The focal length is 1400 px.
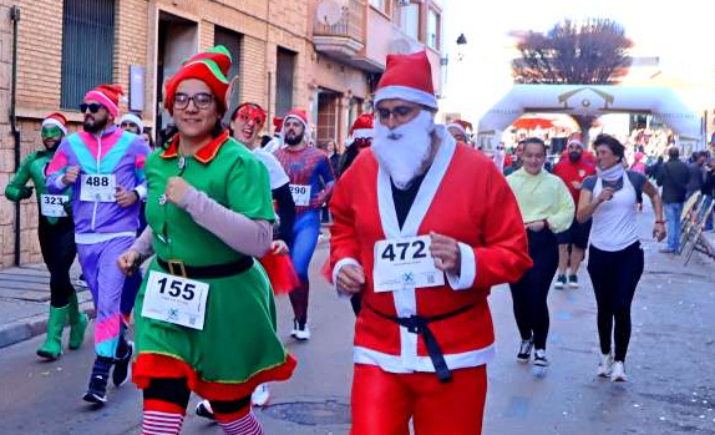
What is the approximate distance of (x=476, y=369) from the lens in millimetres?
4718

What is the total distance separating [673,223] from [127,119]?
664 inches

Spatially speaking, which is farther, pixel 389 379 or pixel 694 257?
pixel 694 257

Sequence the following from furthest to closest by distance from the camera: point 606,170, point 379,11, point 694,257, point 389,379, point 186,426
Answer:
point 379,11 > point 694,257 > point 606,170 > point 186,426 > point 389,379

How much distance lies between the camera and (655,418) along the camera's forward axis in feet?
29.4

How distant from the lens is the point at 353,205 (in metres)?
4.85

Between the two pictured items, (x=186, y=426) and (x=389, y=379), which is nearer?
(x=389, y=379)

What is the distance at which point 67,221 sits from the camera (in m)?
9.85

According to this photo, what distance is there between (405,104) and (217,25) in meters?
19.6

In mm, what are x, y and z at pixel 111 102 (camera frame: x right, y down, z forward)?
(-1590, -744, 8978)

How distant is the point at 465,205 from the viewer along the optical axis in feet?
15.4

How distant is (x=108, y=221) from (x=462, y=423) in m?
4.47

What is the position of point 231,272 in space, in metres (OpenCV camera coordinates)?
(-0.47, 0.20, 5.17)

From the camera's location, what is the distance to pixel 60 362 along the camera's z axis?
1027cm

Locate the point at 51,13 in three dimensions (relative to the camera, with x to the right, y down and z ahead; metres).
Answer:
(-3.82, -2.56, 17.33)

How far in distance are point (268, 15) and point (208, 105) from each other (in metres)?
22.1

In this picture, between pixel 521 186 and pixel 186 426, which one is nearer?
pixel 186 426

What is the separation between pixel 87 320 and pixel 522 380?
404 cm

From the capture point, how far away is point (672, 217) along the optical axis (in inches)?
1023

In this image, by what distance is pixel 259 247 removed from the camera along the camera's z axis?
513 cm

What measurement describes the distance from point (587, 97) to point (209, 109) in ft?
123

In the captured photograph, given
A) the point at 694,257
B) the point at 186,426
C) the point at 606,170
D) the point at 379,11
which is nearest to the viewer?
the point at 186,426

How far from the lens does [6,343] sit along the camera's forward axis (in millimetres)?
11245
